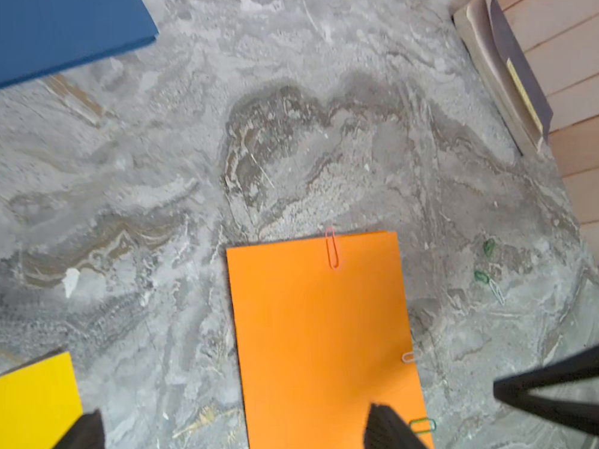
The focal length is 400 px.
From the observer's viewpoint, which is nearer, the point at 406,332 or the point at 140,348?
the point at 140,348

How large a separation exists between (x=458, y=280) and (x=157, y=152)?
288mm

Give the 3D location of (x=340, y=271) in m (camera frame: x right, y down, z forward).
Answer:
(0.026, 0.031, 0.296)

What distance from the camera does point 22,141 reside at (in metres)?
0.18

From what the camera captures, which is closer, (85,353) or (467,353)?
(85,353)

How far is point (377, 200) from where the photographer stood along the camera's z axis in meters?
0.34

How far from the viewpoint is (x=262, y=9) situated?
29.7 cm

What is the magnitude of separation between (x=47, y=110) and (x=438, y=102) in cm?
36.7

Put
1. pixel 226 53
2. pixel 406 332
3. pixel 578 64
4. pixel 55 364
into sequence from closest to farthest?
pixel 55 364 < pixel 226 53 < pixel 406 332 < pixel 578 64

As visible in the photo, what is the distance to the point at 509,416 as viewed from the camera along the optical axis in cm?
39.4

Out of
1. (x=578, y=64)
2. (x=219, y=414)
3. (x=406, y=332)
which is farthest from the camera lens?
(x=578, y=64)

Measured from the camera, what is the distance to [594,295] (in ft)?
1.87

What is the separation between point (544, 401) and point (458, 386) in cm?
9.3

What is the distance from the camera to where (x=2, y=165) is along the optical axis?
0.17 m

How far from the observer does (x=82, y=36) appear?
20.3cm

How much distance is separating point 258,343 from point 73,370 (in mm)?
102

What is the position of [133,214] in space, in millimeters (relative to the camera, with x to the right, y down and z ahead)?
(-90, -5, 206)

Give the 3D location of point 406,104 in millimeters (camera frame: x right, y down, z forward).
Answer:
(97, -107, 394)

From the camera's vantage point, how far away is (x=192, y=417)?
209mm

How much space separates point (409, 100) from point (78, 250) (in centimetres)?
32.2

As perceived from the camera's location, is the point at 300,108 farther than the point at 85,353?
Yes

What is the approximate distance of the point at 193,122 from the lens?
241 millimetres

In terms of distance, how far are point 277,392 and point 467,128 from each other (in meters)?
0.34
